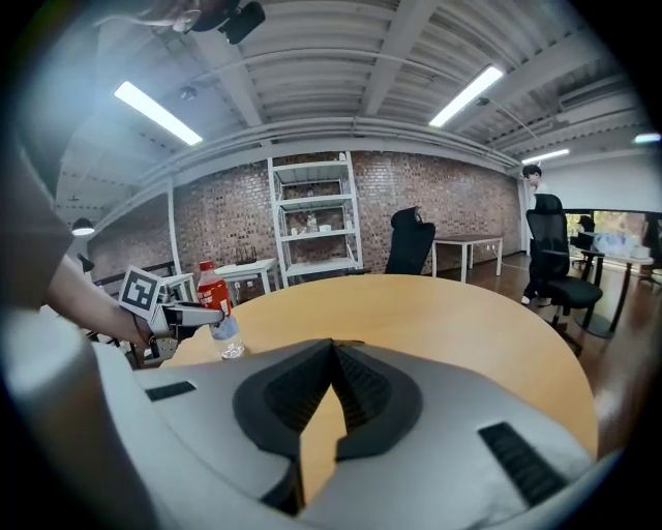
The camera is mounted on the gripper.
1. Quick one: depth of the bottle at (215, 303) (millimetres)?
~272 mm
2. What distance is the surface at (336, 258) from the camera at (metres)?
~2.442 m
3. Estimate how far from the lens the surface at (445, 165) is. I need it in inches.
~96.0 in
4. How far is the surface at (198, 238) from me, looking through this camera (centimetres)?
~226.6 cm
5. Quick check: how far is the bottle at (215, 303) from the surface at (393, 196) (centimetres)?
~279.7 cm
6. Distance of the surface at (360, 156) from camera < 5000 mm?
yes
